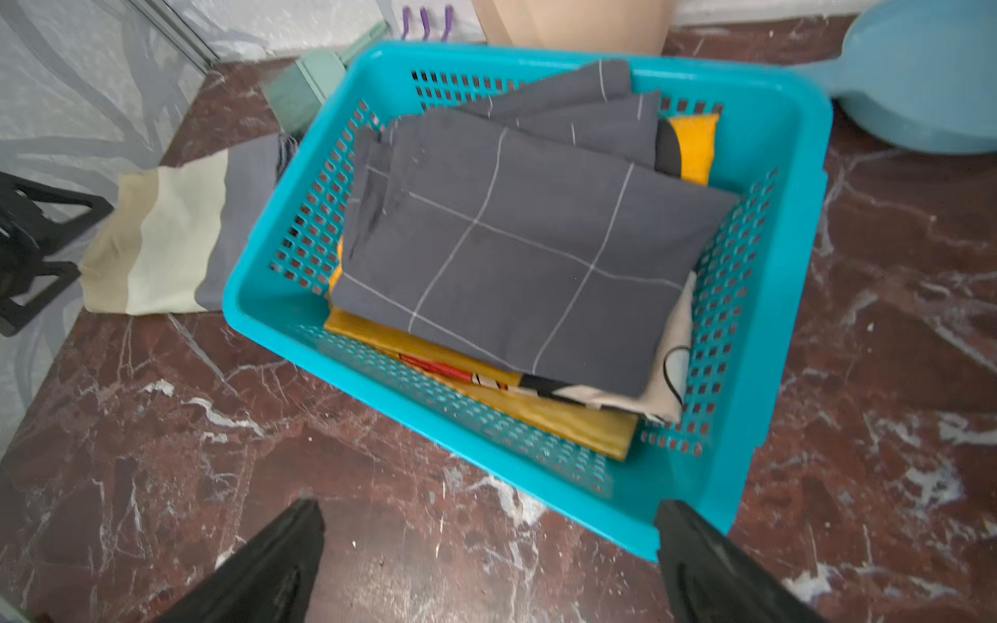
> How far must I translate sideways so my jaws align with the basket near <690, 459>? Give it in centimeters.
right by 10.5 cm
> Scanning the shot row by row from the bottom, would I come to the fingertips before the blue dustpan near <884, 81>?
yes
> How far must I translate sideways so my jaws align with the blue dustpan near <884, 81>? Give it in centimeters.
right by 31.7 cm
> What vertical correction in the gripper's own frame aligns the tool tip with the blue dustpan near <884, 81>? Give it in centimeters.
up by 11.8 cm
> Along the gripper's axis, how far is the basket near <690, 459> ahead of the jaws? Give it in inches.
about 2.8 in
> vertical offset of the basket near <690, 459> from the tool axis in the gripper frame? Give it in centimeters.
down by 5.8 cm
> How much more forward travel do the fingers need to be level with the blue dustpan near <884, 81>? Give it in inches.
about 10.6 in
